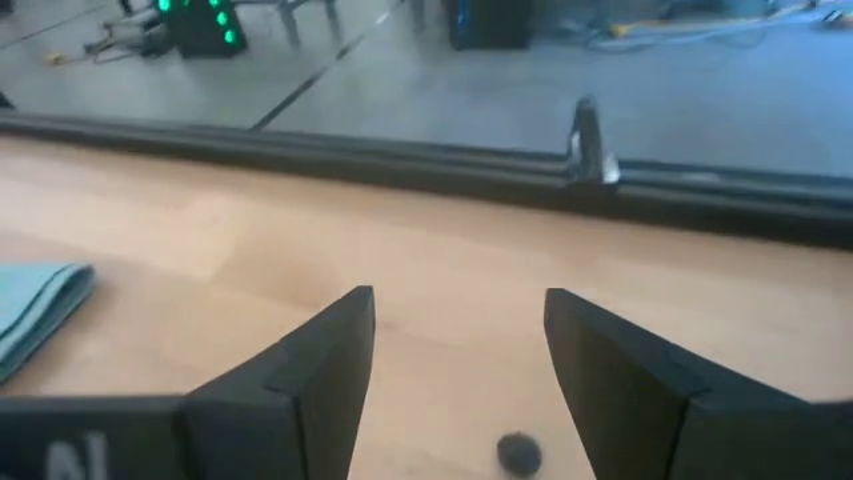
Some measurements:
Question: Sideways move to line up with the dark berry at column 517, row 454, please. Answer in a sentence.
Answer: Measured sideways from the fingers, the position of the dark berry at column 517, row 454 is 23 mm to the right.

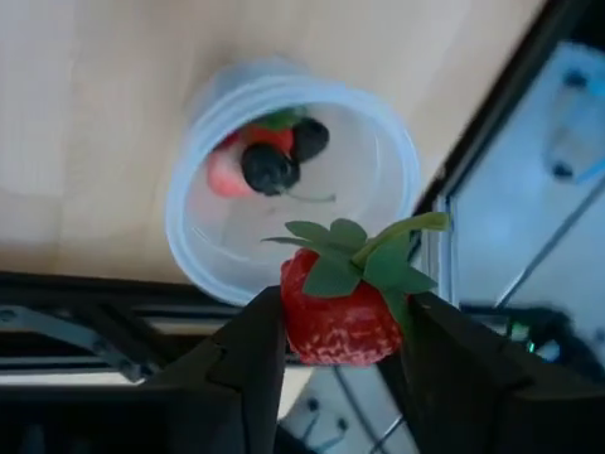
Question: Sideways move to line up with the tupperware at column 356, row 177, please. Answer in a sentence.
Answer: Measured sideways from the fingers, the position of the tupperware at column 356, row 177 is 32 mm to the right.

